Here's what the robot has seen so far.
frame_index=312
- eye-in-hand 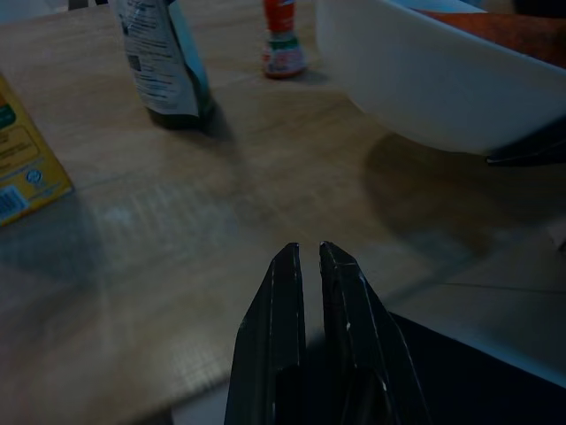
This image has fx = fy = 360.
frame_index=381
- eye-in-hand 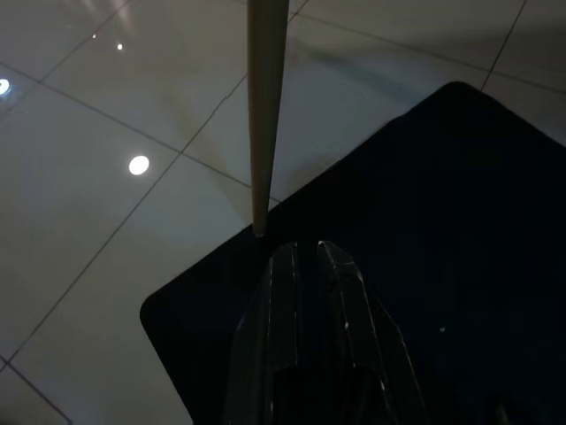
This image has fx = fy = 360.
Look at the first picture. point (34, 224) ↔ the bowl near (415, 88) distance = 9 inches
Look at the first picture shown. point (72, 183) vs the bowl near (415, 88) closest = the bowl near (415, 88)
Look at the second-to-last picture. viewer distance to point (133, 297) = 7 inches
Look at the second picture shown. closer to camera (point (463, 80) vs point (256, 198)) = point (256, 198)
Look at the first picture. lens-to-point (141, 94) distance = 11 inches
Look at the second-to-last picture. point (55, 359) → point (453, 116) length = 8 inches
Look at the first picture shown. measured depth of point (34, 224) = 8 inches
